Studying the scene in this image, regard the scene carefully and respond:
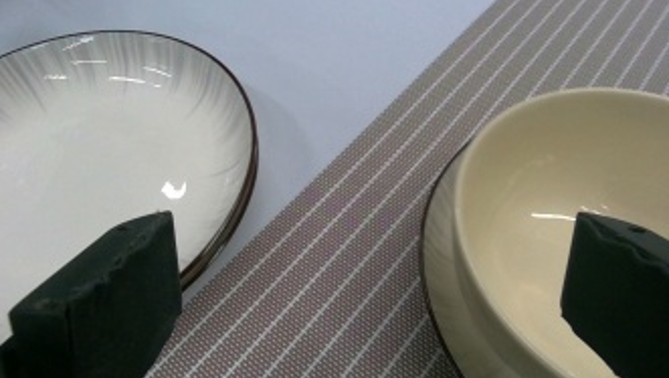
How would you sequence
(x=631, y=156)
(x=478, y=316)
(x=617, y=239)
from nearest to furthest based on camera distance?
(x=617, y=239) < (x=478, y=316) < (x=631, y=156)

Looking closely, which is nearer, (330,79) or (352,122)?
(352,122)

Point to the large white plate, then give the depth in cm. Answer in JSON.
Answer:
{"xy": [55, 156], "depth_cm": 23.6}

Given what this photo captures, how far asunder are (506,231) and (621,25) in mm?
212

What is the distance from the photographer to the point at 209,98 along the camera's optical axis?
23.9cm

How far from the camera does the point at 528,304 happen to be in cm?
19.1

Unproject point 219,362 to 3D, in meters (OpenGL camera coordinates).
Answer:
(-0.049, -0.075, -0.185)

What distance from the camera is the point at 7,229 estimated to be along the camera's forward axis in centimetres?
21.1

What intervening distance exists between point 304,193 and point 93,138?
12.2 cm

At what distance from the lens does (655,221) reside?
0.19 meters

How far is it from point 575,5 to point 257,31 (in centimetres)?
23.0

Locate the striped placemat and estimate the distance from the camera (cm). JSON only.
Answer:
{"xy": [348, 296], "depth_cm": 20.1}

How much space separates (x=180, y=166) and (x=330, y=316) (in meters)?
0.11

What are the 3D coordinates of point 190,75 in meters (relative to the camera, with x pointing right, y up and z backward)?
(-0.079, 0.063, -0.245)

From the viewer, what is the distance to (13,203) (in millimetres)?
219

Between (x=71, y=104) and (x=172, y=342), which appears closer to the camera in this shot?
(x=172, y=342)

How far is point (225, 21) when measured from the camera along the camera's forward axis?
1.053ft

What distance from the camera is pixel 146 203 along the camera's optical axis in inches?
8.65

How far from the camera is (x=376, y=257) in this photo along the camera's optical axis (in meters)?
0.21
